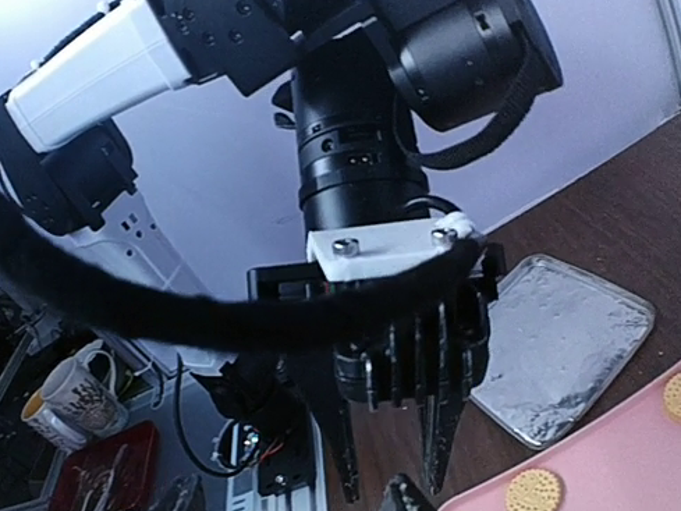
Query: If the camera had to face away from the silver tray at <568, 330>, which way would it rotate, left or right?
Result: Left.
Query: Hit the silver tray at <568, 330> sideways toward the farthest side edge of the frame. Which way is that, left or right?
Result: Left.
